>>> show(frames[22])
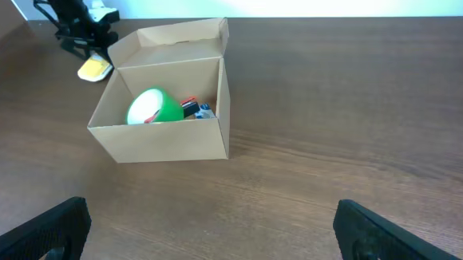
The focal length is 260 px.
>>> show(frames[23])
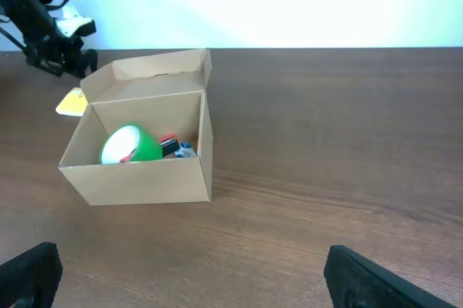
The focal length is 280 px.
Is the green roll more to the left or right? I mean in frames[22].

left

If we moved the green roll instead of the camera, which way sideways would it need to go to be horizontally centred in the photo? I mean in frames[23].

right

